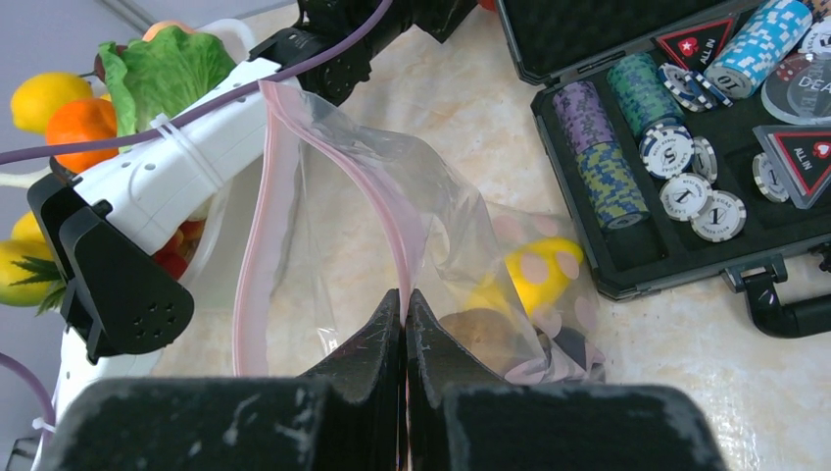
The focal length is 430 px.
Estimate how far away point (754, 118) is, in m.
0.33
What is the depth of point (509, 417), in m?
0.03
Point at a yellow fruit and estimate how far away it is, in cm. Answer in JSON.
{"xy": [53, 88], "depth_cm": 47.7}
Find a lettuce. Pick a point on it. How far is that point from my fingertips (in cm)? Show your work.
Where the fingertips would meet: pixel (404, 297), depth ≈ 14.9 cm
Lettuce: pixel (166, 71), depth ≈ 38.3 cm
Forward = object depth - fingertip depth = 38.3 - 14.9 = 23.4 cm
Right of the fingertips ≈ -22.4 cm
Down from the fingertips ≈ -17.3 cm
Distance = √(forward² + right² + down²) = √(23.4² + (-22.4)² + (-17.3)²) = 36.7 cm
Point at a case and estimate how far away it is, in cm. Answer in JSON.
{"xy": [569, 36], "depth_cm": 40.6}
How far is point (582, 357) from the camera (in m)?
0.34
